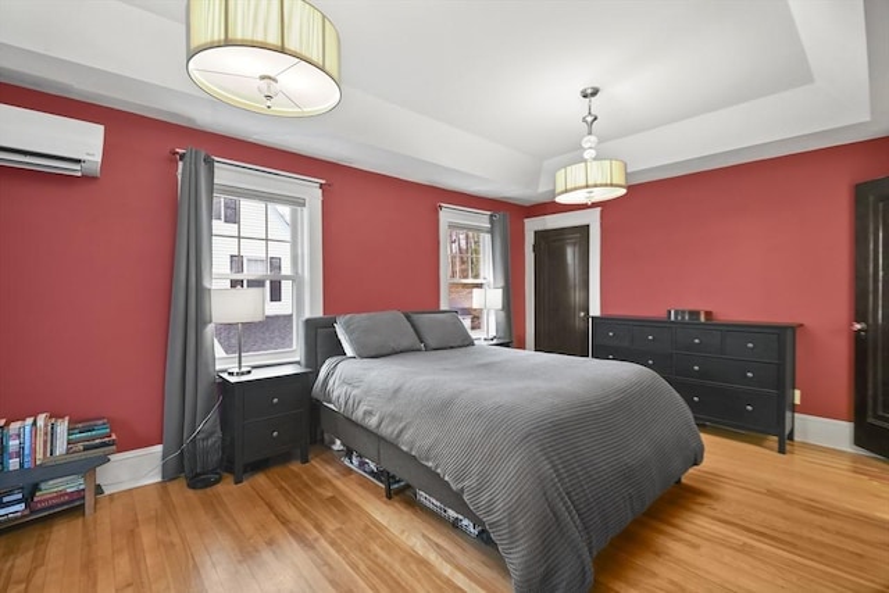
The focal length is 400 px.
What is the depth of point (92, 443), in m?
2.205
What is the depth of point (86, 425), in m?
2.307
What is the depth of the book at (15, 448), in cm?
200.6
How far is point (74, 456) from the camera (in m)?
2.155
